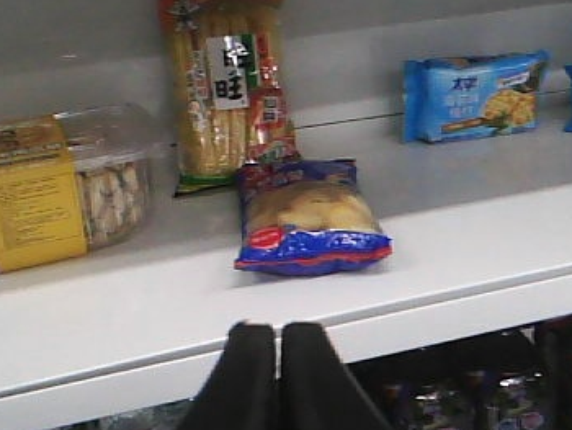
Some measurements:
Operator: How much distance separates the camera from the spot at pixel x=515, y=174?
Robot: about 77 centimetres
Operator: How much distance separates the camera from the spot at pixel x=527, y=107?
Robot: about 86 centimetres
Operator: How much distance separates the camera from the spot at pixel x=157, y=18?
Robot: about 81 centimetres
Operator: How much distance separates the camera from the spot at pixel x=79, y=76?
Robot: about 81 centimetres
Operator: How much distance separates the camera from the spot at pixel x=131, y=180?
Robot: about 67 centimetres
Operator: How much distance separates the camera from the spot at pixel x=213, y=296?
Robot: about 60 centimetres
